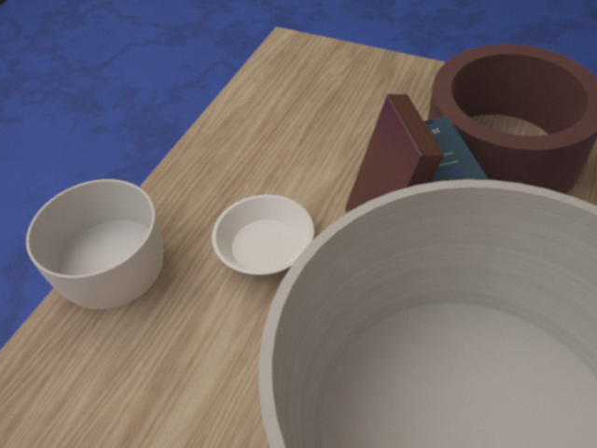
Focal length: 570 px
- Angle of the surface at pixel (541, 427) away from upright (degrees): 90
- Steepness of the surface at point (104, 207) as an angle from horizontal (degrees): 84
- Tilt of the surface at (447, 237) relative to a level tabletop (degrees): 79
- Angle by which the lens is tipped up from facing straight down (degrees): 40
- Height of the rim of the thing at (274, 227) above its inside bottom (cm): 1.1
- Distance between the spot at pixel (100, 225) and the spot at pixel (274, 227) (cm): 10.4
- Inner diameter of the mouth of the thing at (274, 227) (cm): 5.3
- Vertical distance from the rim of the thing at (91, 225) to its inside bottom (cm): 3.1
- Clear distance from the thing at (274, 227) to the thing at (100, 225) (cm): 2.8
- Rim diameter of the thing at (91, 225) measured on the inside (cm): 6.4
